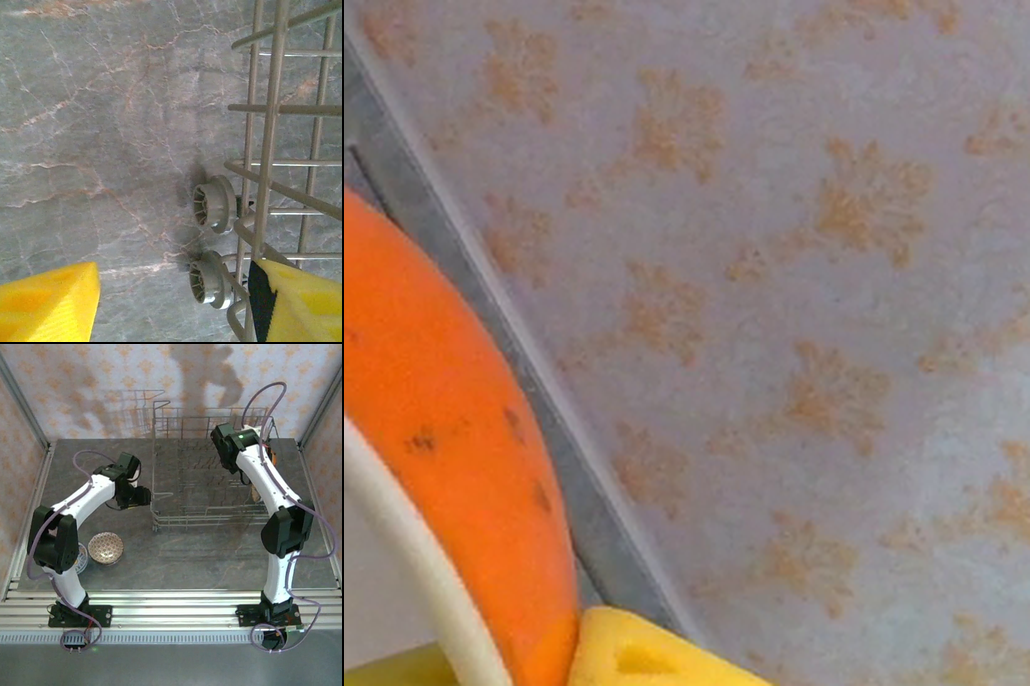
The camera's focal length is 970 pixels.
what depth is the orange bowl near <459, 374> at
(Unit: cm) Just the number.
8.2

At what distance from the camera does the surface at <369, 330> appear, in cm? Just the number.
7.2

Tell me how far into the scene the patterned wall near <942, 118> sits, measured from the camera. (Unit: cm) Just the number.
38.1

Compared with the surface at <709, 439>, is the surface at <838, 97> farther from the camera?
nope

Depth of the surface at <605, 488> from the viewer, in cm? Just the number.
53.3

How far does the camera sit from the surface at <627, 628>, in cm? Just the number.
8.9

Compute the norm of the vector from the surface at <627, 628> to the orange bowl near <459, 374>. (Unit: cm) Just the number.
2.8

